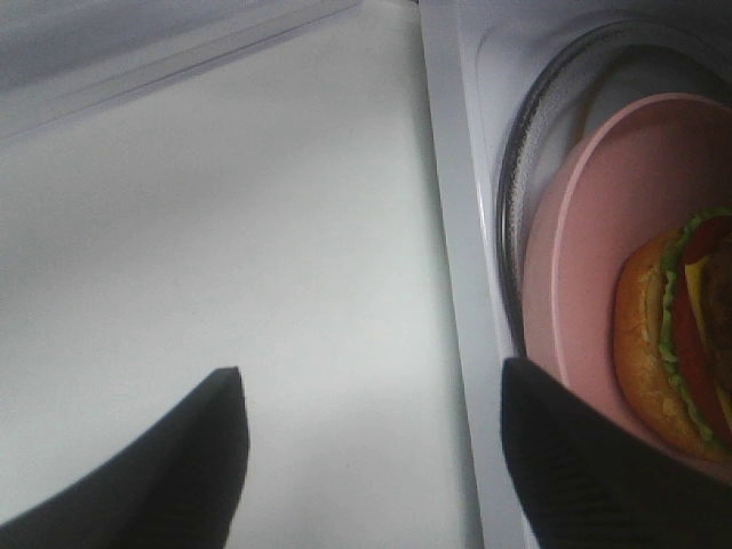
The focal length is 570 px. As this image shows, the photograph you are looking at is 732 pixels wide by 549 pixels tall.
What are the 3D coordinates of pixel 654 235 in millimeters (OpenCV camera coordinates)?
(150, -10, 300)

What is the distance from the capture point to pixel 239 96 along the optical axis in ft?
0.84

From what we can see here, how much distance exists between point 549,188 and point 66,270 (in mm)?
206

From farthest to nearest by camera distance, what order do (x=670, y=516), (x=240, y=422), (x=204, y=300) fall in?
(x=204, y=300) > (x=240, y=422) > (x=670, y=516)

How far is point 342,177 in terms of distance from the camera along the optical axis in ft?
0.90

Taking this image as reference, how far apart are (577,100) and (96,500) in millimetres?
288

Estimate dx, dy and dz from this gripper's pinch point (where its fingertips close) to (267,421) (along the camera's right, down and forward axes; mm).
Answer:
(-43, 40, 123)

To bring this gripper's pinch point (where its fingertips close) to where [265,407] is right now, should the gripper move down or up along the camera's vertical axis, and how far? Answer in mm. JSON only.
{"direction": "down", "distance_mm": 34}

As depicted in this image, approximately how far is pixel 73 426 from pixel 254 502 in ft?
0.25

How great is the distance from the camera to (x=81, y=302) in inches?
8.57

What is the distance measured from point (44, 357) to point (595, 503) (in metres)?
0.20

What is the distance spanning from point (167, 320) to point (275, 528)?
9.7 cm

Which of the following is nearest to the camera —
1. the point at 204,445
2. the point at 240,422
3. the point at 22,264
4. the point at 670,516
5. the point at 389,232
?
the point at 670,516

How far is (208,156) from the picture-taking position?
24.7 cm

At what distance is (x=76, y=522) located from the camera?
67mm

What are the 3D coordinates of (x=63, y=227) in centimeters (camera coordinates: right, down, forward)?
(-11.5, -1.0, 21.9)

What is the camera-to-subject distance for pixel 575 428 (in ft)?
0.29

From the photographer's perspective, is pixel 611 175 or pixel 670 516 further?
pixel 611 175

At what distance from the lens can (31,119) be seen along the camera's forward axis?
0.22m

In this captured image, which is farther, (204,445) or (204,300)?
(204,300)

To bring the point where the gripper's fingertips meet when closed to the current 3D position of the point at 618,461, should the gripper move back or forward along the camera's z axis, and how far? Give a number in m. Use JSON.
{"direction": "back", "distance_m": 0.042}

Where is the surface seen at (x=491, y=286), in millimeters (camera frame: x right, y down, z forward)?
(54, 14, 250)

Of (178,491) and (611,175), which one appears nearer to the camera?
(178,491)

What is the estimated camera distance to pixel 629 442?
0.08 m

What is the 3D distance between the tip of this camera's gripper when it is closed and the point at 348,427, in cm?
14.7

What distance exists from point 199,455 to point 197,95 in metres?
0.19

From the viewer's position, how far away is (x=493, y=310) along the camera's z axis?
0.25 meters
